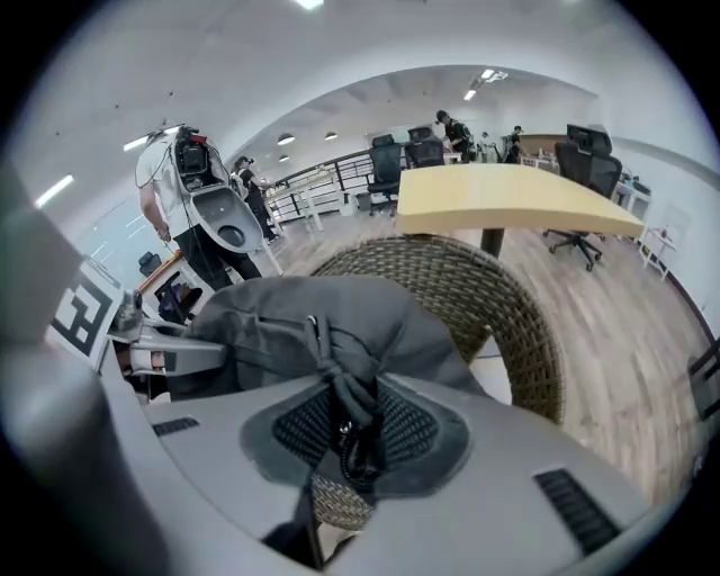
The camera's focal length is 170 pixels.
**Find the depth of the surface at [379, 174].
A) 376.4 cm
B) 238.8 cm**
B

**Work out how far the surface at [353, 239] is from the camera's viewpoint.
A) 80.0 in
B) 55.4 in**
A

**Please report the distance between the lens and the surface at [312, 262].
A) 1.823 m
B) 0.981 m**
A

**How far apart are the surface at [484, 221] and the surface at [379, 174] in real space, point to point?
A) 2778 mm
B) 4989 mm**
A

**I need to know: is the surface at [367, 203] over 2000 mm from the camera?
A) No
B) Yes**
B

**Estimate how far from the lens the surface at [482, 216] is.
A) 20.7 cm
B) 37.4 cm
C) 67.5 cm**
A

